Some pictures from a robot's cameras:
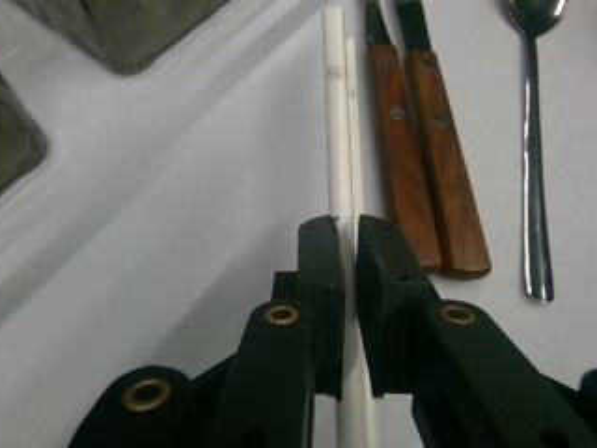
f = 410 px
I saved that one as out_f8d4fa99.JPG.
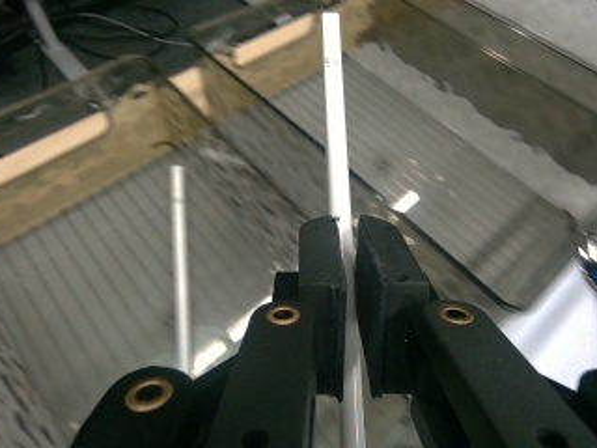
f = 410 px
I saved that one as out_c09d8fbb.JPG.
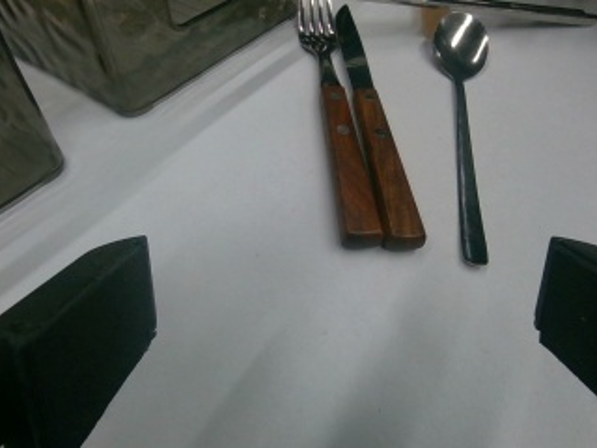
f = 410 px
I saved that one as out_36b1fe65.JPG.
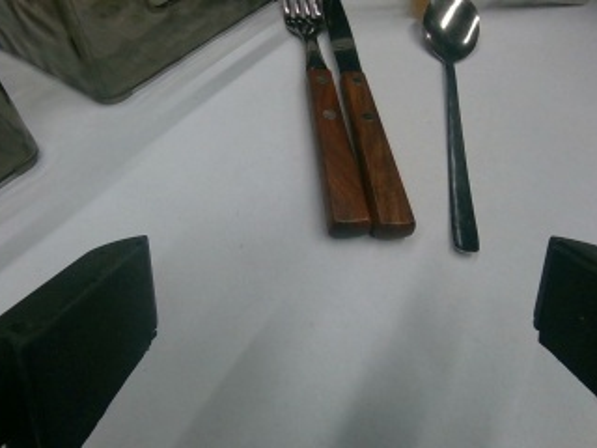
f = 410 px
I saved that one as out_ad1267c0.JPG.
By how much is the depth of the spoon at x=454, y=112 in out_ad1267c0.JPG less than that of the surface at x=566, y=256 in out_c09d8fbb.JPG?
4.8 centimeters
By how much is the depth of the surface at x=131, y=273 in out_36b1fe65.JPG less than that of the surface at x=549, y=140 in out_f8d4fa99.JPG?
9.1 centimeters
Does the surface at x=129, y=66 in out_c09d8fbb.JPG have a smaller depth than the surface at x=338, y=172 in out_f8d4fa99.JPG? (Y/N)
N
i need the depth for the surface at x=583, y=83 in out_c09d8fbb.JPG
~27.1 centimeters
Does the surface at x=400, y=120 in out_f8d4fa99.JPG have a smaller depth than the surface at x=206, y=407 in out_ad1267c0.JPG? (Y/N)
N
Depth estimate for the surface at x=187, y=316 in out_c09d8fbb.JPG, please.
~24.1 centimeters
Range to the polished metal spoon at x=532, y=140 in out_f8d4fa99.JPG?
~16.8 centimeters
